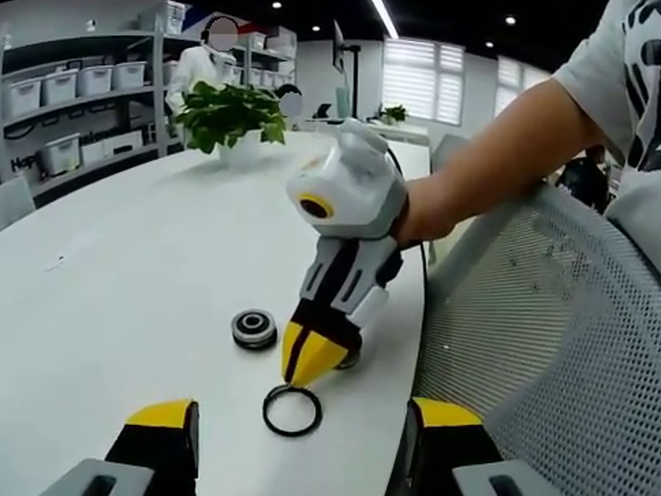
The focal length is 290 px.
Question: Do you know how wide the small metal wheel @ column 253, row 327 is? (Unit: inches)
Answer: approximately 1.6 inches

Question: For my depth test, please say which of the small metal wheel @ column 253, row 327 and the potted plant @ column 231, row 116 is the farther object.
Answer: the potted plant

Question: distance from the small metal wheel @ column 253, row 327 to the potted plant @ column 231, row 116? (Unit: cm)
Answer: approximately 74.4 centimeters

